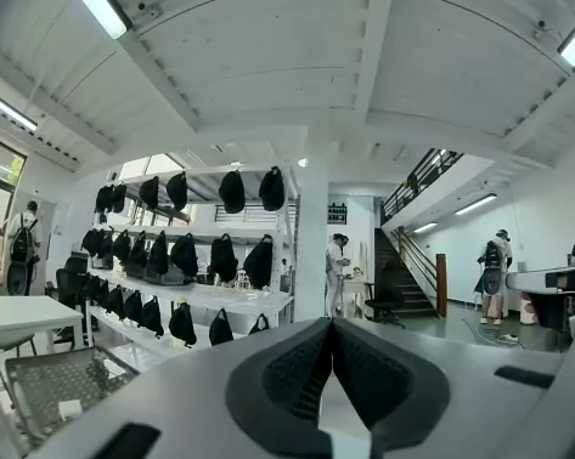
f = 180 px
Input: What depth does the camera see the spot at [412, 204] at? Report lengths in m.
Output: 4.2m
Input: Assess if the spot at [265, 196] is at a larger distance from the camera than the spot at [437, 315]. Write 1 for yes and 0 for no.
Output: 0
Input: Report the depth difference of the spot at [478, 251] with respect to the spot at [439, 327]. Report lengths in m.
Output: 0.7m
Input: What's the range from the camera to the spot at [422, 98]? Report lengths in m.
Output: 1.3m
